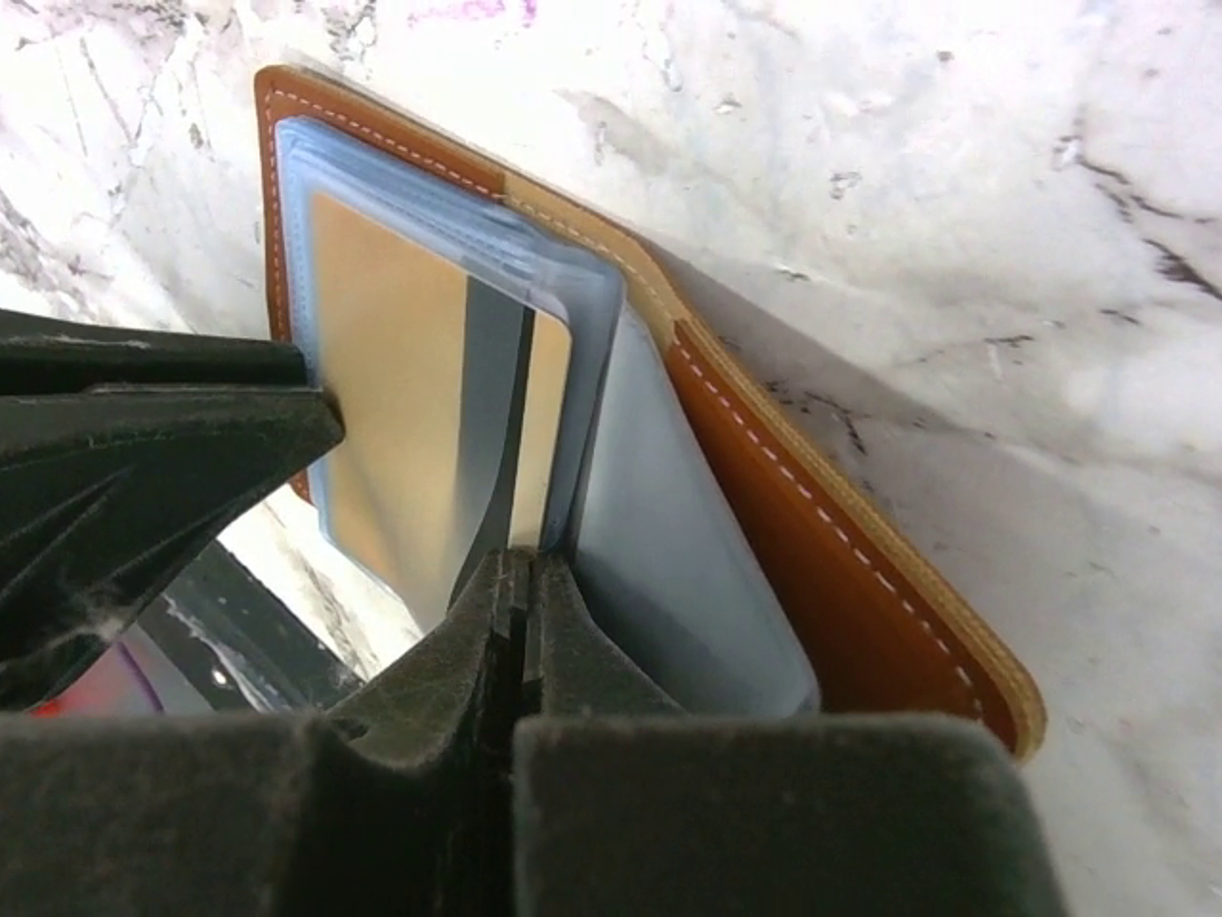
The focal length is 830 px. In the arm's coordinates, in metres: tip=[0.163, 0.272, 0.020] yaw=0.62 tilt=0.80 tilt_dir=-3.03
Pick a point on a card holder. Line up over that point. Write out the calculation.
Card holder: at (904, 650)
Spot straight below the gripper: (566, 547)
Gap right in the picture ~ 0.065 m
Gap up in the picture ~ 0.021 m (measured in the arm's xy plane; from this camera angle, the point appears below the landing spot)
Picture right, in the arm's axes = (cos(yaw), sin(yaw)) = (cos(0.62), sin(0.62)) = (0.814, 0.581)
Picture up, in the arm's axes = (-sin(yaw), cos(yaw)) = (-0.581, 0.814)
Move = gap right * picture right + gap up * picture up = 0.065 * (0.814, 0.581) + 0.021 * (-0.581, 0.814) = (0.041, 0.055) m
New position = tip + move = (0.163, 0.272) + (0.041, 0.055) = (0.204, 0.327) m
Distance to move = sqrt(0.041**2 + 0.055**2) = 0.069 m
Lined up already (within 0.02 m)? 0.069 >= 0.02, so no
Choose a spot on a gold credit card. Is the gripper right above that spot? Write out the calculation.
Gold credit card: at (442, 362)
Spot straight below the gripper: (566, 547)
Gap right in the picture ~ -0.015 m
Gap up in the picture ~ 0.037 m
Picture right, in the arm's axes = (cos(yaw), sin(yaw)) = (cos(0.62), sin(0.62)) = (0.814, 0.581)
Picture up, in the arm's axes = (-sin(yaw), cos(yaw)) = (-0.581, 0.814)
Move = gap right * picture right + gap up * picture up = -0.015 * (0.814, 0.581) + 0.037 * (-0.581, 0.814) = (-0.034, 0.021) m
New position = tip + move = (0.163, 0.272) + (-0.034, 0.021) = (0.129, 0.293) m
Distance to move = sqrt((-0.034)**2 + 0.021**2) = 0.040 m
Lined up (within 0.02 m)? 0.040 >= 0.02, so no
